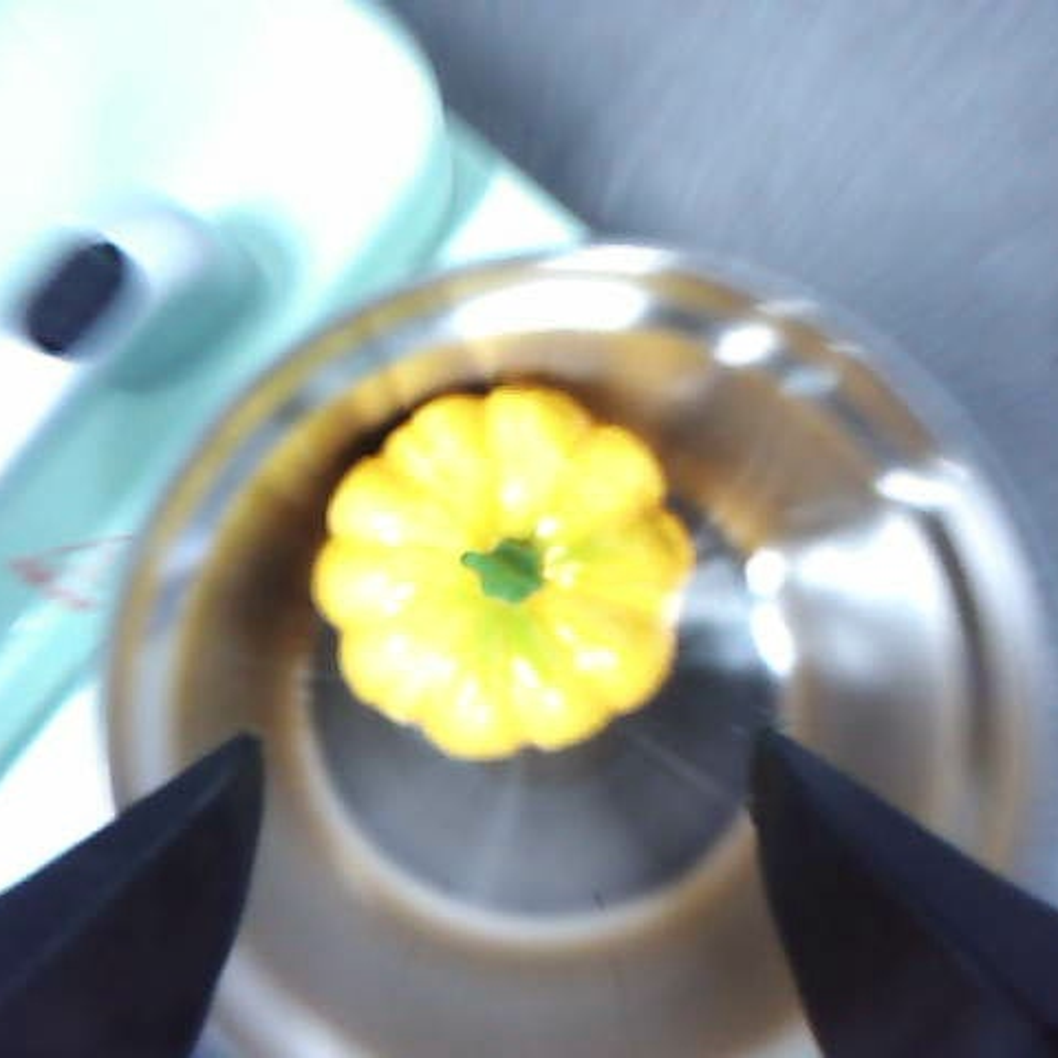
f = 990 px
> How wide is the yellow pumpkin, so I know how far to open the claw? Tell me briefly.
Best guess: 7.0 cm.
